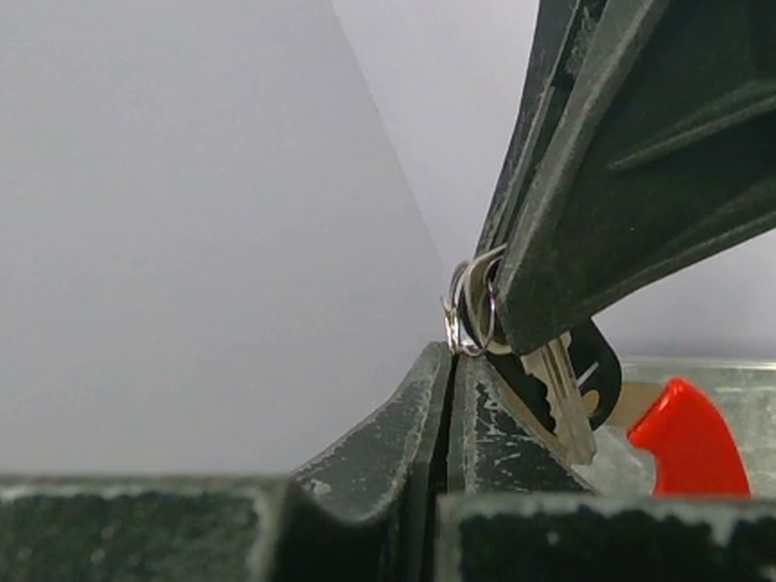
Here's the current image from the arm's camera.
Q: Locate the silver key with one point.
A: (566, 405)
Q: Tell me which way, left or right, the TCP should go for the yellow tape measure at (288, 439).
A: I can't spot any yellow tape measure.
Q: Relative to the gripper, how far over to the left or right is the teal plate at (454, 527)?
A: I don't see any teal plate in this image.
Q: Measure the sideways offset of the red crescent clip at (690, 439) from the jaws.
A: Roughly 4.8 centimetres right.
